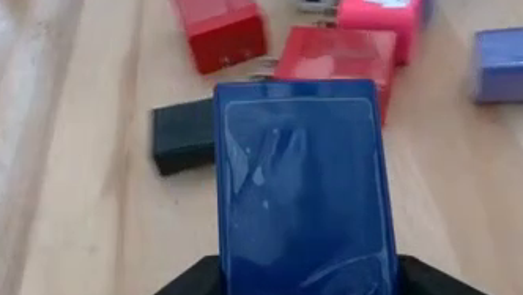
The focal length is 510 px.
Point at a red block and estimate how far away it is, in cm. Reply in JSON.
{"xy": [218, 11], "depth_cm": 28.4}
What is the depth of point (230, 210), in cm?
9.6
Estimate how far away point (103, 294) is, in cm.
21.2
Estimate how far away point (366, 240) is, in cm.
9.5
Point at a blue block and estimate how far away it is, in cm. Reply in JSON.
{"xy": [309, 264], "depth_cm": 9.3}
